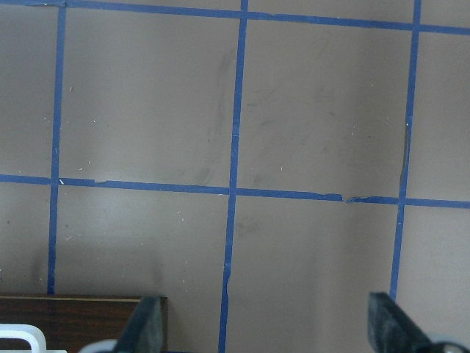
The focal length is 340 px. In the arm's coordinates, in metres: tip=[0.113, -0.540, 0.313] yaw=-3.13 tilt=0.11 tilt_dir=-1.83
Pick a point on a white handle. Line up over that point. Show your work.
White handle: pixel (28, 332)
Going straight down, the gripper lands at: (241, 219)
Gap right in the image: about -0.225 m
Gap up in the image: about -0.096 m
Image right, in the arm's axes = (cos(yaw), sin(yaw)) = (cos(-3.13), sin(-3.13)) = (-1.000, -0.012)
Image up, in the arm's axes = (-sin(yaw), cos(yaw)) = (0.012, -1.000)
Move = gap right * image right + gap up * image up = -0.225 * (-1.000, -0.012) + (-0.096) * (0.012, -1.000) = (0.224, 0.099) m
New position = tip + move = (0.113, -0.540) + (0.224, 0.099) = (0.337, -0.441) m
Length of the move = sqrt(0.224^2 + 0.099^2) = 0.245 m
Lined up before moving (within 0.02 m)? 0.245 >= 0.02, so no
